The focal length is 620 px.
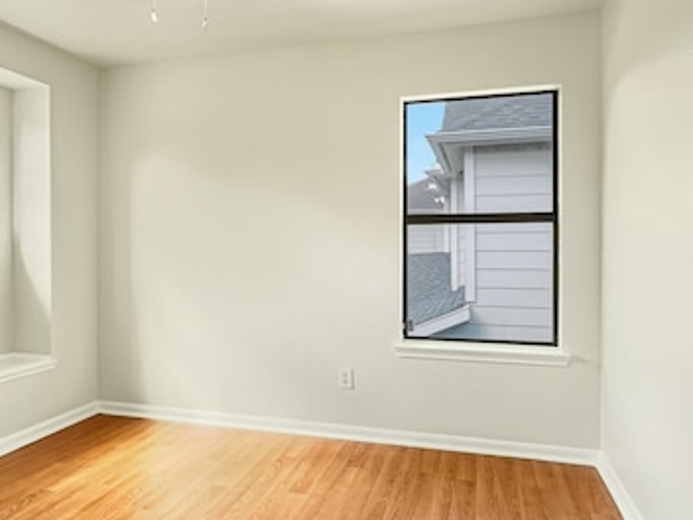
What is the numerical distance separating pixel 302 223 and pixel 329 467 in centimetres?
159

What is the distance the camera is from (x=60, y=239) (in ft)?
13.7

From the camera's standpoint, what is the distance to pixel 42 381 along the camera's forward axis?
392cm

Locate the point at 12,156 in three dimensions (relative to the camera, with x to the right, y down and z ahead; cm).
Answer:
(-225, -68, 417)

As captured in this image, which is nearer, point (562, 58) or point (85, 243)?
point (562, 58)

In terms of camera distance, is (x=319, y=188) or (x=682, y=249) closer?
(x=682, y=249)

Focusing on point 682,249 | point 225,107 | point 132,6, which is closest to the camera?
point 682,249

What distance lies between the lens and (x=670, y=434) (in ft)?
7.32

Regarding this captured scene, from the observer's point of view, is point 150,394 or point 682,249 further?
point 150,394

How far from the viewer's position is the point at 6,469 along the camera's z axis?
3240mm

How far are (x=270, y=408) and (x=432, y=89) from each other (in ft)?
7.46

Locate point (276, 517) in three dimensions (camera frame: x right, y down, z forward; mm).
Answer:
(-328, 1201, 2735)

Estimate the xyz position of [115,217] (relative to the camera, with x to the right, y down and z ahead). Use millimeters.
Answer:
(-1702, -293, 4524)

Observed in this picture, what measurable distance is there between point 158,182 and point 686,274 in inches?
135

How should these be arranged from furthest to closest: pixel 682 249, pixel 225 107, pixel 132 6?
pixel 225 107, pixel 132 6, pixel 682 249

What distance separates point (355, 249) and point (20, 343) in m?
2.40

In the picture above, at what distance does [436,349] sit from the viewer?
3.81 m

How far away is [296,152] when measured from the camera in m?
4.13

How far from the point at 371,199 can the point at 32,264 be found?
2.33 m

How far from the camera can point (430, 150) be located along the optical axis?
4046 mm

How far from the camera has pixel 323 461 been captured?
350cm

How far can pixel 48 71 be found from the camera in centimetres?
412

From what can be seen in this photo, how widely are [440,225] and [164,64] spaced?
2.23 meters
